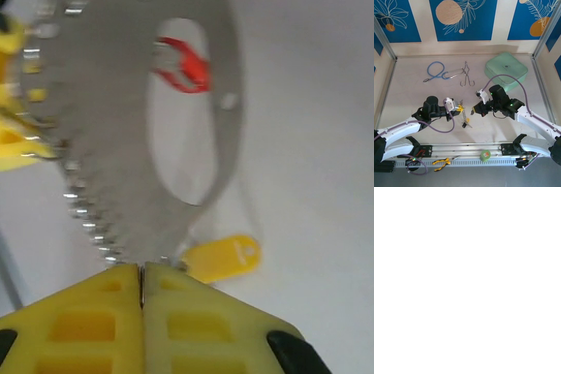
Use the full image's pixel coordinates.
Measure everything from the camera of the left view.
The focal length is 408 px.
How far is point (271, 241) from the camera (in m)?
0.237
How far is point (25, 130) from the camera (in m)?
0.119
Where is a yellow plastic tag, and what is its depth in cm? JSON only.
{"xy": [221, 256], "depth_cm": 24.3}
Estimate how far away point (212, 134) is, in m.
0.277
